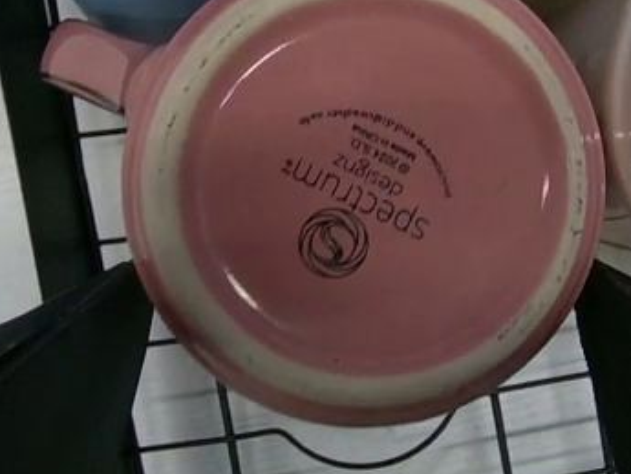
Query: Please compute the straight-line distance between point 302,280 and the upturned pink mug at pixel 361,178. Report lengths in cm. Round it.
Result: 2
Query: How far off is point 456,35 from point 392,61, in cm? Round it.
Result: 1
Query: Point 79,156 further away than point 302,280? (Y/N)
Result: Y
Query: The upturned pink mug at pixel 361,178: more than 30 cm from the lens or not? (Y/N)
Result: N
